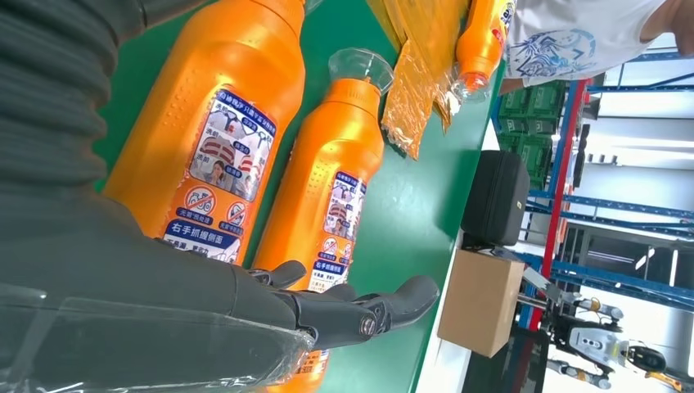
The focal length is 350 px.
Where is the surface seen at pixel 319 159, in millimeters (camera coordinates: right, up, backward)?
(-21, 34, -286)

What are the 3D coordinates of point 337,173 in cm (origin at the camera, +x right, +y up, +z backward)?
(-0.6, 2.2, -28.8)

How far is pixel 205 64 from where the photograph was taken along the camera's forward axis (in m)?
0.188

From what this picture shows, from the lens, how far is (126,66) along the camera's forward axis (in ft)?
0.664

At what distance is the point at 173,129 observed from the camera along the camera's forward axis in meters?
0.179

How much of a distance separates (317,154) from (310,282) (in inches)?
4.03

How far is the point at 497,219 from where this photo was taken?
31.37 inches

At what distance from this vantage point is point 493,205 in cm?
79.8

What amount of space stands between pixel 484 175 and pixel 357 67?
59.2cm

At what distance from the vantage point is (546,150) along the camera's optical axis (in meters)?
2.701

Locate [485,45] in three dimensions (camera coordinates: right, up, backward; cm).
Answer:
(22.6, 25.1, -56.4)

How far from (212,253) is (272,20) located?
138 millimetres

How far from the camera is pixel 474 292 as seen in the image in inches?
31.30

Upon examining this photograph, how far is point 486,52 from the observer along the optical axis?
56.4cm

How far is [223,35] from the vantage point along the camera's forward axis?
0.191 m

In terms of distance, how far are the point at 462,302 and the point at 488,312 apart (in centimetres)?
5.7

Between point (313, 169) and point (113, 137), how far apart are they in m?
0.137
